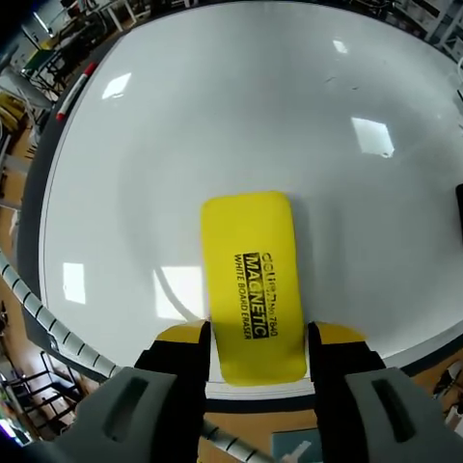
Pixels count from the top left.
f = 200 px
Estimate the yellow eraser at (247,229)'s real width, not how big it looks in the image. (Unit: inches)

Just about 1.7 in.

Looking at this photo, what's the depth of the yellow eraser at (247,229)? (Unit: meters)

I'd estimate 0.096 m.

